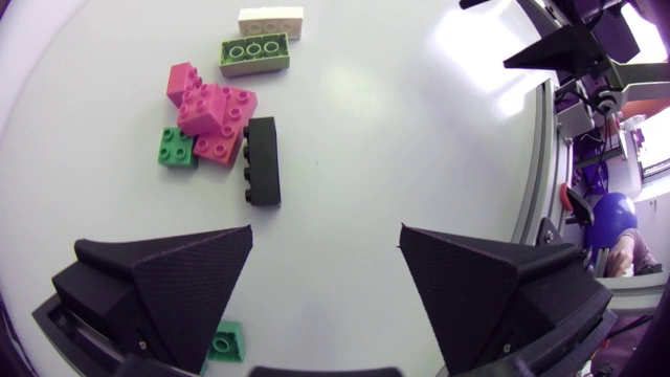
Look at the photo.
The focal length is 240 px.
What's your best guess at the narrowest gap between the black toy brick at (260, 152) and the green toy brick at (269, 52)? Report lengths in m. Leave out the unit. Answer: 0.057
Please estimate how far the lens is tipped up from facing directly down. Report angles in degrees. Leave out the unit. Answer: 13
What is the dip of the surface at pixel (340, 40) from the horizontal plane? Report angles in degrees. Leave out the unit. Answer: 0
